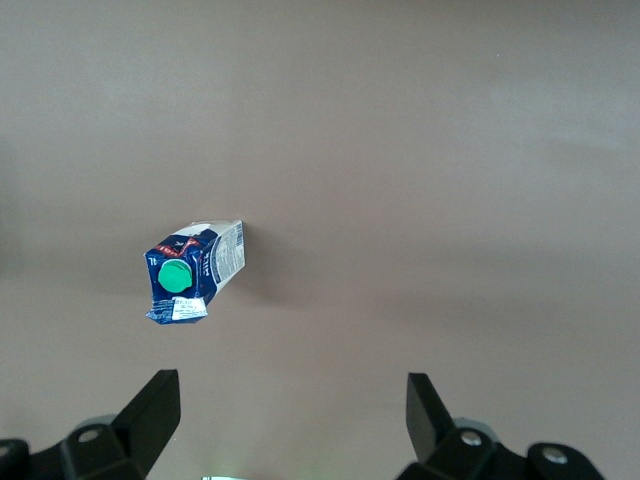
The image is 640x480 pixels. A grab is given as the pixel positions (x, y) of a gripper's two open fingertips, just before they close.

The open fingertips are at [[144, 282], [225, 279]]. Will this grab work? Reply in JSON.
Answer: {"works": true}

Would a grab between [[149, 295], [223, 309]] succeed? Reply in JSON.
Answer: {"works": true}

